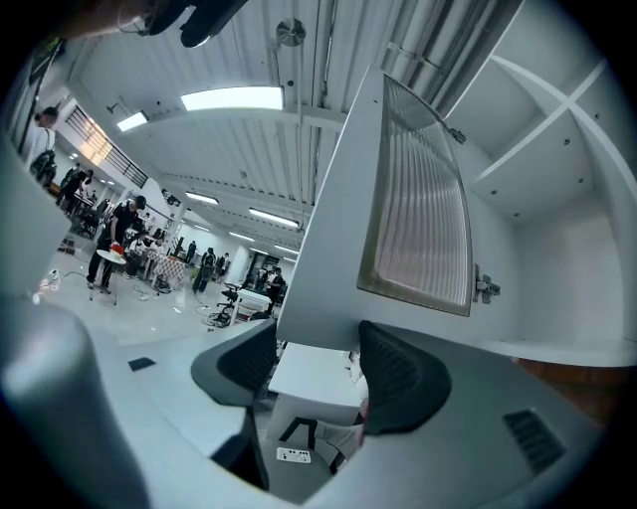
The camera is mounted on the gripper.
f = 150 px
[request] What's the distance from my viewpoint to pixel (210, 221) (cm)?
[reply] 377.4 cm
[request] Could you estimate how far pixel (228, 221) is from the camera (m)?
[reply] 3.819 m
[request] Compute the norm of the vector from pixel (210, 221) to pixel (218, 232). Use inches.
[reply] 16.5 in
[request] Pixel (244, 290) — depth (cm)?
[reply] 286.2 cm
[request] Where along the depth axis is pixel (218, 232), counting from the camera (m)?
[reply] 4.062 m
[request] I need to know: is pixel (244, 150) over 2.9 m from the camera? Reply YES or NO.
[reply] NO
